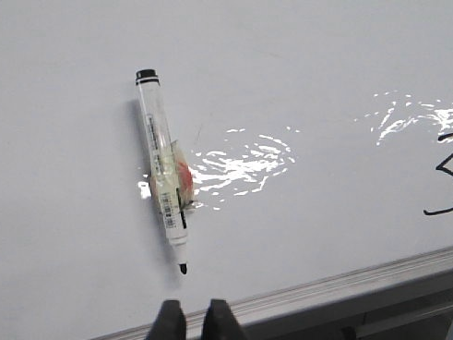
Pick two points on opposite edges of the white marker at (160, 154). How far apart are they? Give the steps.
Physical span ≈ 12.5 cm
Opposite edges: (147, 69), (177, 261)
Span in pixels = sqrt((177 - 147)^2 + (261 - 69)^2) = 194 px
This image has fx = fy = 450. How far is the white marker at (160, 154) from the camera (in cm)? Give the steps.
Distance from the camera = focal length * physical span / span in pixels = 450 * 12.5 / 194 = 29.0 cm
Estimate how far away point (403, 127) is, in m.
0.348
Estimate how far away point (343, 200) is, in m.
0.340
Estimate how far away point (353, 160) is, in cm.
34.1
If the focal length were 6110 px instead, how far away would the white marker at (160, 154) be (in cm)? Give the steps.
Distance from the camera = focal length * physical span / span in pixels = 6110 * 12.5 / 194 = 393.7 cm
